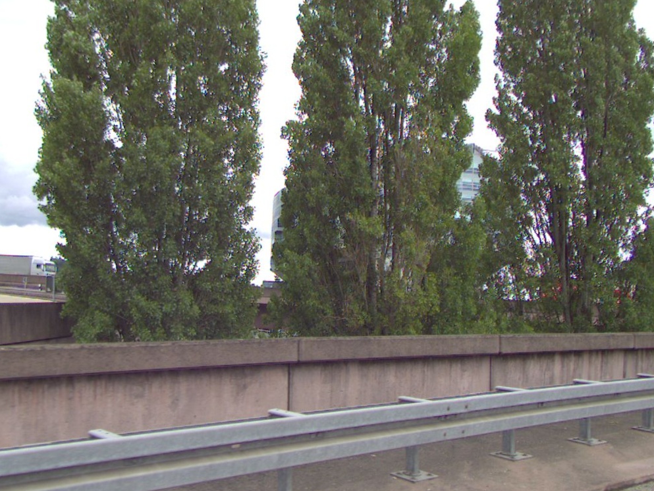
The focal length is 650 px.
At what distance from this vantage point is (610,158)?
2477 cm

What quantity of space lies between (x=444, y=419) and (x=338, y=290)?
1623 cm

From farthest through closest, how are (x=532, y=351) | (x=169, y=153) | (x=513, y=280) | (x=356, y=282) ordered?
(x=513, y=280)
(x=356, y=282)
(x=169, y=153)
(x=532, y=351)

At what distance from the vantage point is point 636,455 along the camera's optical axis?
20.7 feet

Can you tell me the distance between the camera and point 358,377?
629 cm

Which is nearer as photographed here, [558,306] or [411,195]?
[411,195]

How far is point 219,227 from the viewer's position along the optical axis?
1567cm

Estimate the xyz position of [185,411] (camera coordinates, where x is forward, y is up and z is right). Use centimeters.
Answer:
(494, -125, -111)

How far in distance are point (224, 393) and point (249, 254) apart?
1244cm

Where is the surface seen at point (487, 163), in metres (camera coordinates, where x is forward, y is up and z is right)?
(27.07, 3.03, 6.13)

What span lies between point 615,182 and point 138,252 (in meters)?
17.5

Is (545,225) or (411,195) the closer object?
(411,195)

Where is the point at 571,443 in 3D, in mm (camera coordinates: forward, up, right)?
(6673, -1864, 2349)

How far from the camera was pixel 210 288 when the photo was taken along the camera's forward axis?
52.1 ft

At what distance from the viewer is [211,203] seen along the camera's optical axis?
18.5 metres

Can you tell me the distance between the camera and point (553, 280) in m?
27.8

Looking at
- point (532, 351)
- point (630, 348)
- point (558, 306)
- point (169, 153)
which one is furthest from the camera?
point (558, 306)

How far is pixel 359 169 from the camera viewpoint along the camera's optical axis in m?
20.2

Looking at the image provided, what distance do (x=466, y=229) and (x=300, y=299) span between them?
5.61 metres

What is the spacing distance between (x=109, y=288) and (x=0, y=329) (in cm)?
277

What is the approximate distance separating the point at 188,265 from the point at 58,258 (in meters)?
4.18

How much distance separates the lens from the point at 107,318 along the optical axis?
14431mm
